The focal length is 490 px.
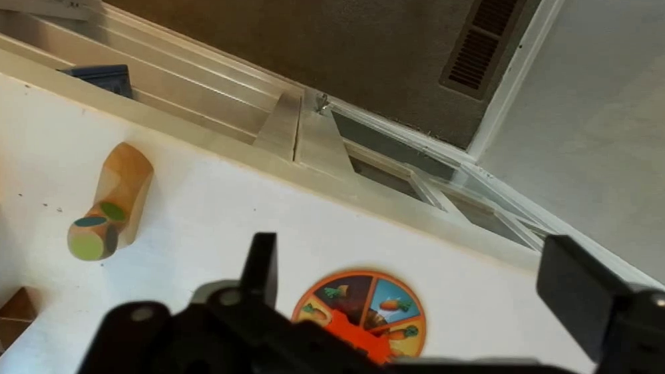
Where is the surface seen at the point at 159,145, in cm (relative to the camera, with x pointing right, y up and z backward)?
(-10.8, 2.6, -30.0)

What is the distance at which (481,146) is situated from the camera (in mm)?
1353

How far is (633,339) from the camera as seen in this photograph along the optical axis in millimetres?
95

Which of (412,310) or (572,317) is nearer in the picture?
(572,317)

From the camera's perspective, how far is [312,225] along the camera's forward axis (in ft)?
1.049

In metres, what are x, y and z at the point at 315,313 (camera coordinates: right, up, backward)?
(-0.012, -0.088, -0.335)

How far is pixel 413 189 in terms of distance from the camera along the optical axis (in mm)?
613

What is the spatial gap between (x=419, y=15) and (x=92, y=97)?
3.714 feet

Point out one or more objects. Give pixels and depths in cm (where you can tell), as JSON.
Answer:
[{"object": "bright red-orange pointer", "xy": [350, 333]}, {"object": "round wheel", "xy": [387, 293], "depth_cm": 33.5}]

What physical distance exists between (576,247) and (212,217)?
226 millimetres

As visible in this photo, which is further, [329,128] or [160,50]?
[160,50]

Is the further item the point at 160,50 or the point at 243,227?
the point at 160,50

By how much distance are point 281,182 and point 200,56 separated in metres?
1.016

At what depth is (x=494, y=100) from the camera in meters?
1.345

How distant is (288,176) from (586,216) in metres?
0.726

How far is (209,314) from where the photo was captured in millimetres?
109

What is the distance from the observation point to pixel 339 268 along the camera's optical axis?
32.9cm

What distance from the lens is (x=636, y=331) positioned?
0.320ft
